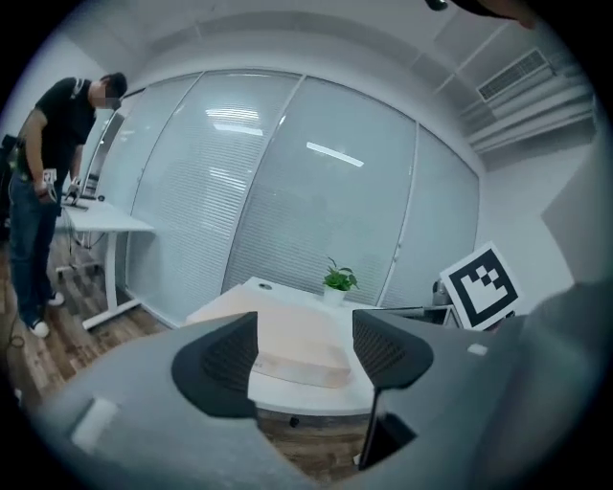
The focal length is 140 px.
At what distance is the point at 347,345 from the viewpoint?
36.4 cm

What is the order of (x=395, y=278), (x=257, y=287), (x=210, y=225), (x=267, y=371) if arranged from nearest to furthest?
1. (x=267, y=371)
2. (x=257, y=287)
3. (x=210, y=225)
4. (x=395, y=278)

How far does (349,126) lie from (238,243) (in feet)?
3.72

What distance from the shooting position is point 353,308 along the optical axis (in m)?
0.68

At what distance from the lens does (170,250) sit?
826 mm

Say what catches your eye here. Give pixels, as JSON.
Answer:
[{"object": "flat pale beige board", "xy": [293, 335]}]

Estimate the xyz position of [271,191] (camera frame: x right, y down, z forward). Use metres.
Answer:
(-0.217, -0.318, 0.865)

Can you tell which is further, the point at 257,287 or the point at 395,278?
the point at 395,278

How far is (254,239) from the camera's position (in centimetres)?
87.2

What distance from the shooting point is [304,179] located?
2.869 feet

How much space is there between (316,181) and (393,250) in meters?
0.71

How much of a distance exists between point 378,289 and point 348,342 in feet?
2.24

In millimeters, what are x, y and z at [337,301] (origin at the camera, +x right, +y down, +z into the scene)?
(144, 275, 631)

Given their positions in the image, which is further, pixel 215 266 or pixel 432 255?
pixel 432 255

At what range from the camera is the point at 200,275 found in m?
0.85

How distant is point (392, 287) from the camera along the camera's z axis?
3.120 feet

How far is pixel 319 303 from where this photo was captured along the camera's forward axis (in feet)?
2.13

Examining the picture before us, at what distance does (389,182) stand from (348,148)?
0.38 meters
